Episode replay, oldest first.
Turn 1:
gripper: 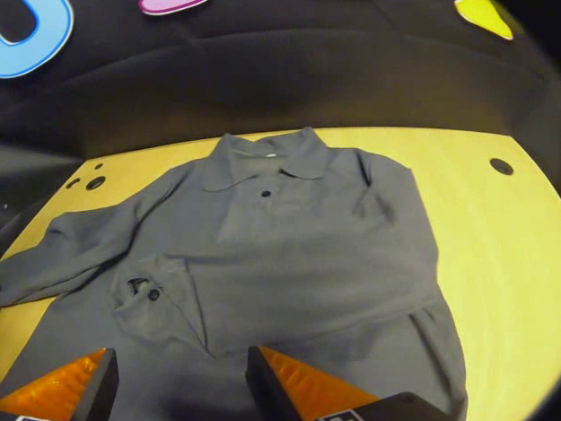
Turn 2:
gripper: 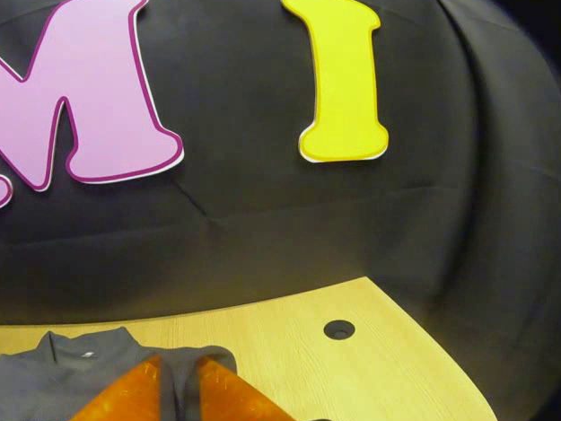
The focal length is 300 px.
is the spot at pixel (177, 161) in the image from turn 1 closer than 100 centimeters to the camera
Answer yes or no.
yes

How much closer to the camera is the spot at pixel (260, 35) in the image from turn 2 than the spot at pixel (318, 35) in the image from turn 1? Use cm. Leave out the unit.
6.2

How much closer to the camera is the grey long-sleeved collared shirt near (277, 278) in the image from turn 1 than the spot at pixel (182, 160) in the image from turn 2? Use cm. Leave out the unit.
4.4

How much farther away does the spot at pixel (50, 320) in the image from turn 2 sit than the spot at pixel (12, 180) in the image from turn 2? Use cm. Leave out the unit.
13.8

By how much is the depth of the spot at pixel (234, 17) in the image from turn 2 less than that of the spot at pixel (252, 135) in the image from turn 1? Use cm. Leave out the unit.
28.3

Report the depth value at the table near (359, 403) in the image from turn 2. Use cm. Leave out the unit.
28.6

